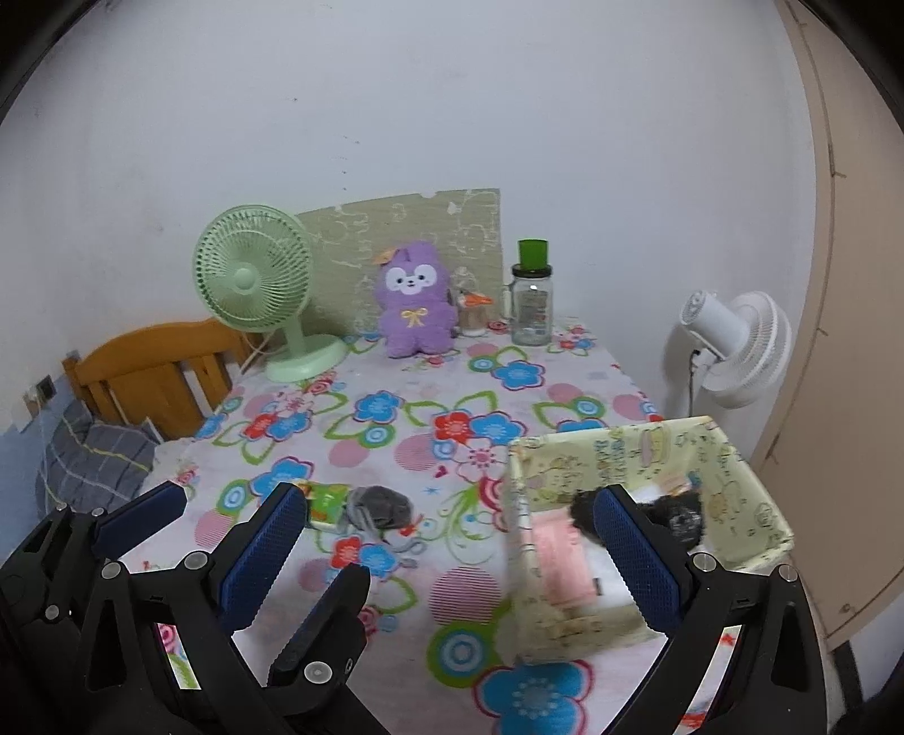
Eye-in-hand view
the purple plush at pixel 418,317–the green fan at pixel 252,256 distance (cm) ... 29.5
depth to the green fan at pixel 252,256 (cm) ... 42.7
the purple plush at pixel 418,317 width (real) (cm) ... 12.6
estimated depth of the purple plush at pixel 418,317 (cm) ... 58.9
